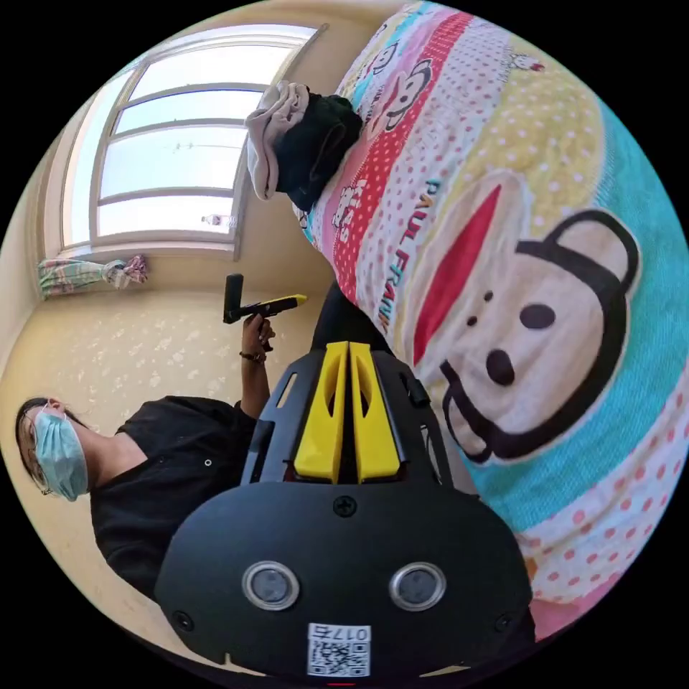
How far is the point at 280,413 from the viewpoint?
0.076 m

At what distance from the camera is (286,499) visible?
0.045m

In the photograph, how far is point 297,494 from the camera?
0.046 metres

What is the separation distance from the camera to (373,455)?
0.203 feet

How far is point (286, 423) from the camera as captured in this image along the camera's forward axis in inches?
2.82

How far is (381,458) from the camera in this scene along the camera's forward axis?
0.061m

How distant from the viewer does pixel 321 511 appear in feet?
0.140

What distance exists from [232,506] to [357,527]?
35 millimetres

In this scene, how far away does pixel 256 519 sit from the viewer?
0.039 meters

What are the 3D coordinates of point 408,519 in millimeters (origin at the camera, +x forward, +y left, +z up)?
(40, -18, -45)

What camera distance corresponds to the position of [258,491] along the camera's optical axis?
4.6 cm

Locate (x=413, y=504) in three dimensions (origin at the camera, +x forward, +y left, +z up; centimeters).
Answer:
(4.3, -1.9, -4.2)

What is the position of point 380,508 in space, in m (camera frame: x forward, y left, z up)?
(0.043, -0.010, -0.042)
